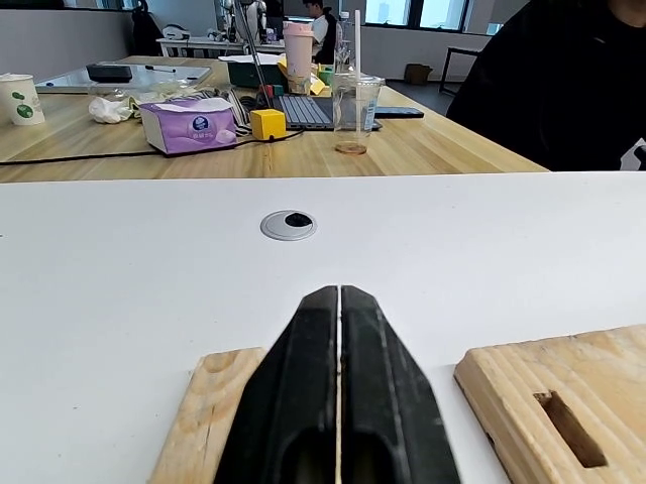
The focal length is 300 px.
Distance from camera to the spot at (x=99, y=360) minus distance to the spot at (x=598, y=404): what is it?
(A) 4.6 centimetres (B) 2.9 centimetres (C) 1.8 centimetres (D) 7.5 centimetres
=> B
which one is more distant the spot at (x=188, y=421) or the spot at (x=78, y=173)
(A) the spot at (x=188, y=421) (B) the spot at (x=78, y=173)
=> B
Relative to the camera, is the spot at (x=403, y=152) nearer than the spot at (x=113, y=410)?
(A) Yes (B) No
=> B
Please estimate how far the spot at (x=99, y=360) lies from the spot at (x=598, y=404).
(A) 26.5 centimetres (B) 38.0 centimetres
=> A
